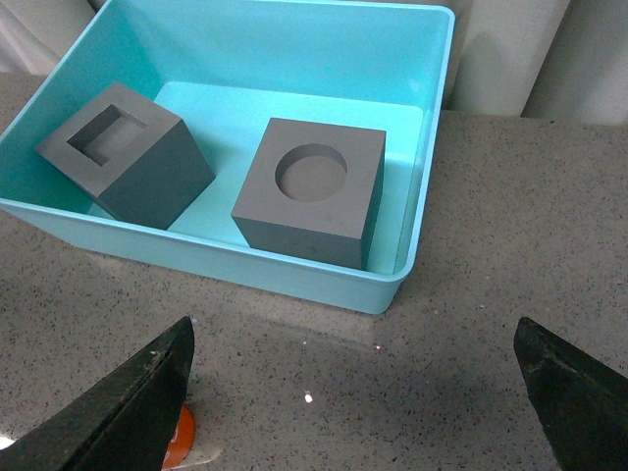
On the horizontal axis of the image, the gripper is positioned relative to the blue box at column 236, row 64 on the right.
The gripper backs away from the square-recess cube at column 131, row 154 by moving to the right.
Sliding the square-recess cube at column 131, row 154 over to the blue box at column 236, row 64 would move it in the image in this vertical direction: up.
